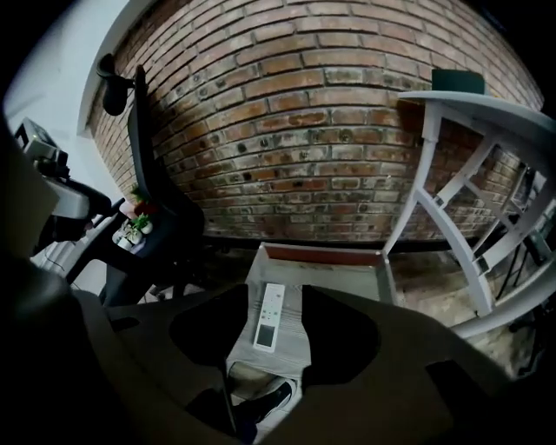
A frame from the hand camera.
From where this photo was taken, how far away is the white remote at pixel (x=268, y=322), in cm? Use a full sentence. The scene depth at the white remote at pixel (x=268, y=322) is 24.6 centimetres.
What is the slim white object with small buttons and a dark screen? A remote control
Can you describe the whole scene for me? A wide-angle view shows a gripper in front of a brick wall, with a white remote between its dark fingers and an open box behind it. A black chair with some small potted plants is on the left, and a pale table with a dark green box on top is on the right.
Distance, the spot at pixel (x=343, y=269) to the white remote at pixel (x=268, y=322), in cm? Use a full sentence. Taking depth into account, the spot at pixel (x=343, y=269) and the white remote at pixel (x=268, y=322) are 22.8 centimetres apart.
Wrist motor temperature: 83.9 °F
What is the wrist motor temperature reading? 83.9 °F
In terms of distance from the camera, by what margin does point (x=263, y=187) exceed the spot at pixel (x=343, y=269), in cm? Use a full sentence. How much farther point (x=263, y=187) is than the spot at pixel (x=343, y=269) from the camera: 22.6 centimetres.
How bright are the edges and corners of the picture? Mostly very dark
